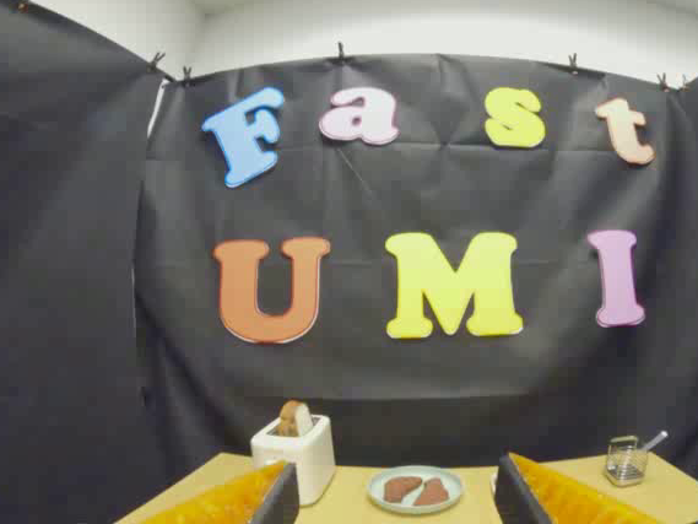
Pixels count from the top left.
Q1. Estimate how far from the lens the plate at (415, 490) is. Answer in millimeters.
A1. 685

Q2. what depth is the spot at pixel (425, 48) at
Answer in millimeters.
A2. 1217

Q3. Tell me the distance from the camera to the spot at pixel (69, 198). Answer in millimeters.
A3. 885

